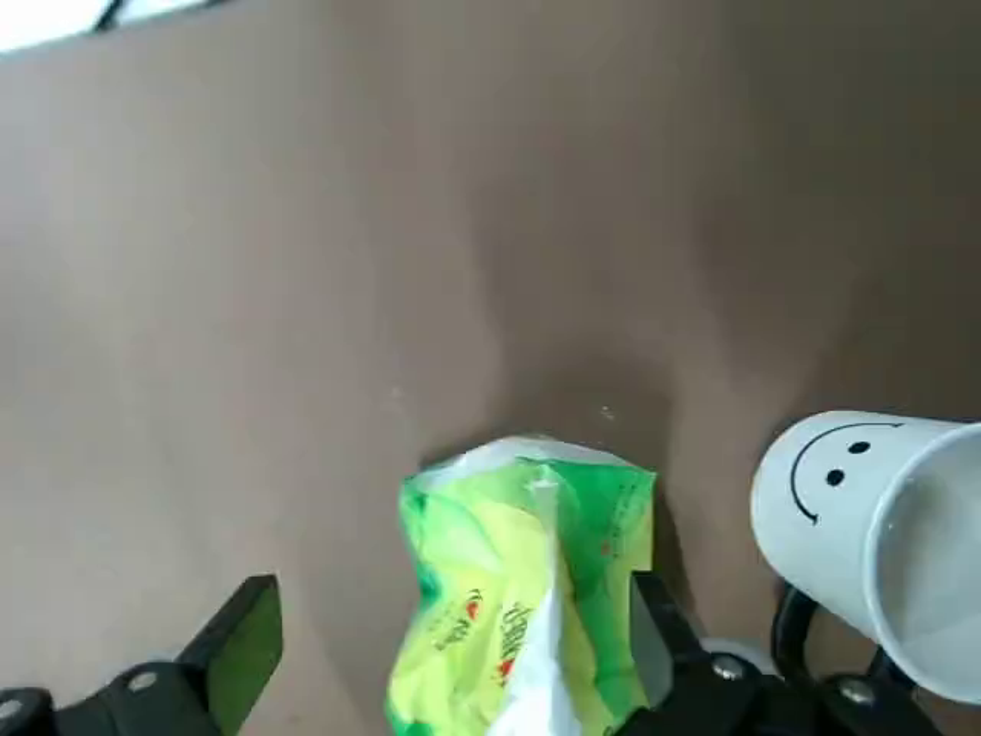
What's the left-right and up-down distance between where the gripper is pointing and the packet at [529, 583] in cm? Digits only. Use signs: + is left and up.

(-2.1, -2.1)

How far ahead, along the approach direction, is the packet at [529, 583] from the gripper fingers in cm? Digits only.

3.9

